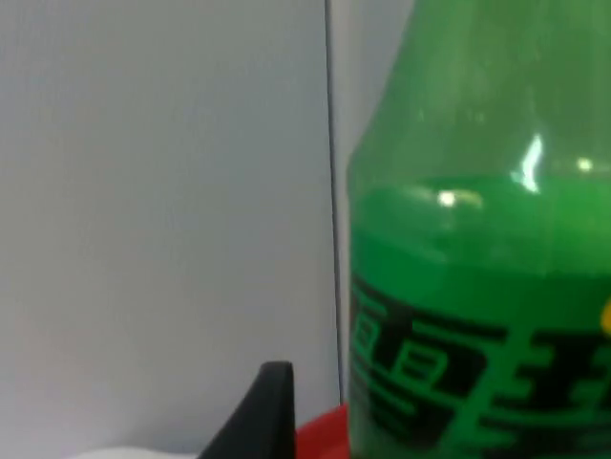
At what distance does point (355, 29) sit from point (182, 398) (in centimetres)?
20.1

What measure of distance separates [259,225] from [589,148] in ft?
0.639

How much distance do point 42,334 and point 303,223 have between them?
131 millimetres

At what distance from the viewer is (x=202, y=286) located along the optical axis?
11.33 inches

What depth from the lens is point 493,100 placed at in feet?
1.019

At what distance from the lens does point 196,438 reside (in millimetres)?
310

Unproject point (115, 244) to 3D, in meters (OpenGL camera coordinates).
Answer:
(-0.087, -0.002, -0.265)

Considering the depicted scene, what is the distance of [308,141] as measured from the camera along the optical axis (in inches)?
11.23

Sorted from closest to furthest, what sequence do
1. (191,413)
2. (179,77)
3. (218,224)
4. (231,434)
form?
(231,434) → (179,77) → (218,224) → (191,413)

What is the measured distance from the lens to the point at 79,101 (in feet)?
0.790

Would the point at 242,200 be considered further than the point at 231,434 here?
Yes

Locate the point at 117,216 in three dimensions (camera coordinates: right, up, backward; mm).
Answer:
(-85, 10, -261)

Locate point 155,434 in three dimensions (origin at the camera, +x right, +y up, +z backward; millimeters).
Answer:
(-78, -99, -300)

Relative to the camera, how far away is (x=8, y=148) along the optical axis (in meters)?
0.236

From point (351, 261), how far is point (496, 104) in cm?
11.3

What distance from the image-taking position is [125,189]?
0.259m

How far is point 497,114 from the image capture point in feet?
1.028

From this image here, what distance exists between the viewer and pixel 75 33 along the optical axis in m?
0.233

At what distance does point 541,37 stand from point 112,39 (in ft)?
0.701

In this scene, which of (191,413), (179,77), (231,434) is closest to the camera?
(231,434)

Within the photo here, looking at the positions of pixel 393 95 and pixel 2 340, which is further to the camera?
pixel 393 95

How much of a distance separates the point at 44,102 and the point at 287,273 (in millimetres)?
137

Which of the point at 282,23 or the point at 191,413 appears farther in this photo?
the point at 191,413
